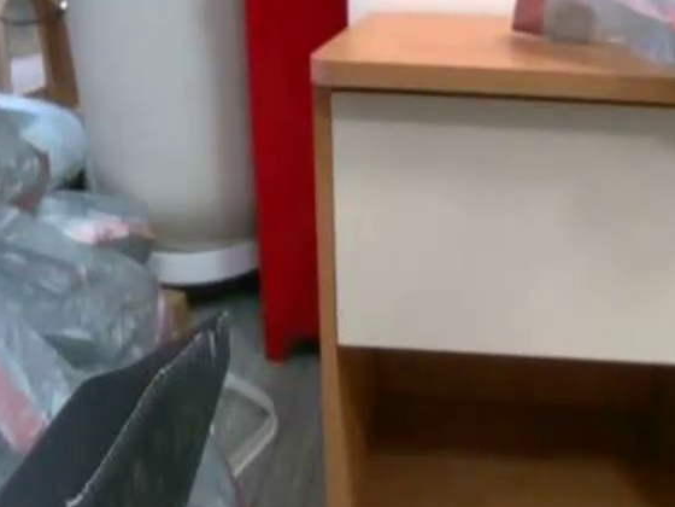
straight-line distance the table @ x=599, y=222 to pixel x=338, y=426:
0.242 m.
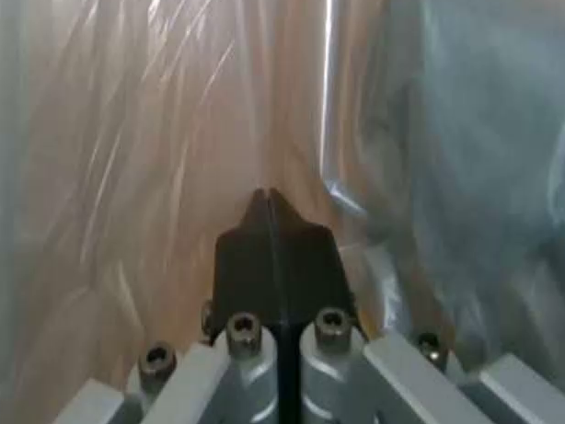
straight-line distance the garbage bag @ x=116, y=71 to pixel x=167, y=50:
0.019 m.
